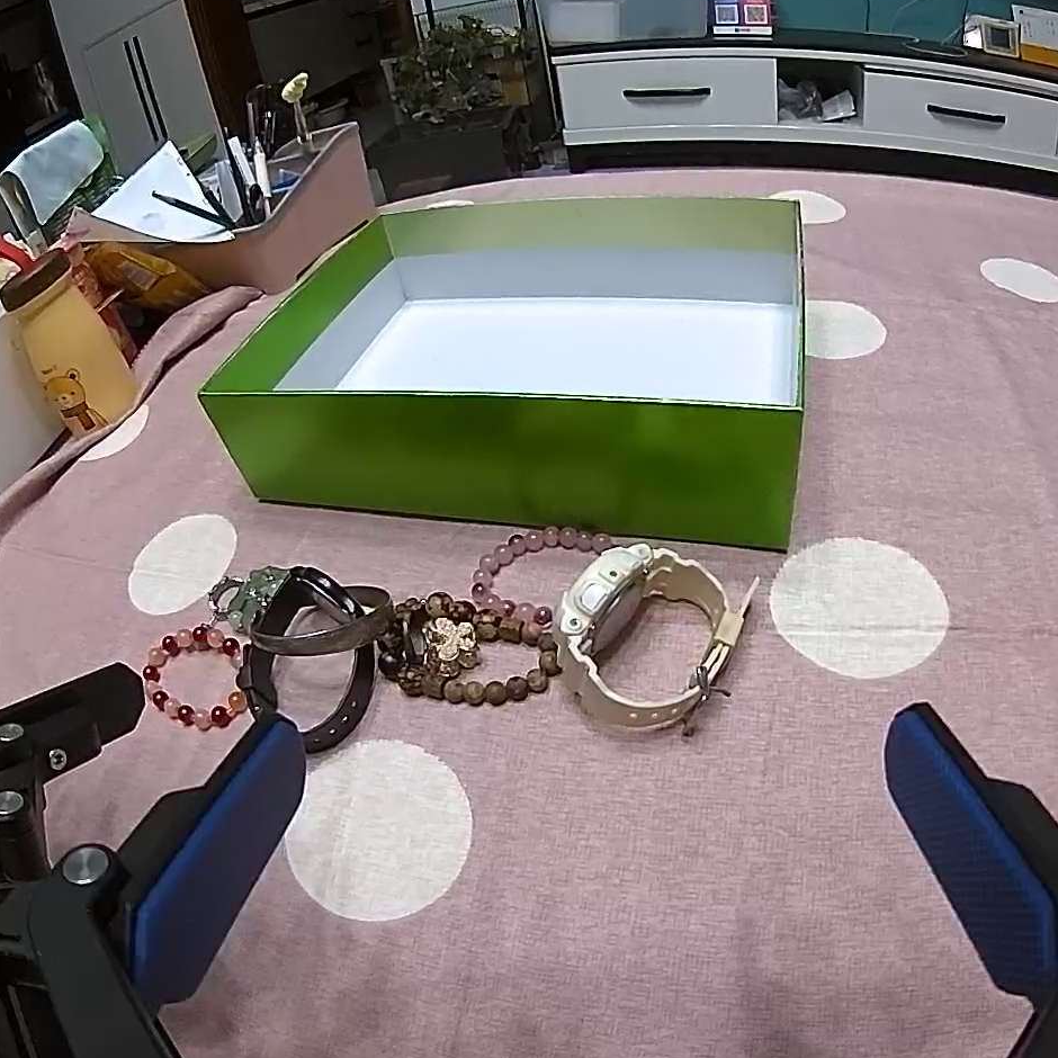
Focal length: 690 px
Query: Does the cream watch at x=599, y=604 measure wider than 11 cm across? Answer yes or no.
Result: No.
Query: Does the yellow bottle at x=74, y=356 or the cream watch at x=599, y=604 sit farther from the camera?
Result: The yellow bottle.
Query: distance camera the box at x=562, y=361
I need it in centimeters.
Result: 39.2 cm.
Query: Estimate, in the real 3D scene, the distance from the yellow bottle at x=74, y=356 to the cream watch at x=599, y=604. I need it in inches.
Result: 17.2 in.
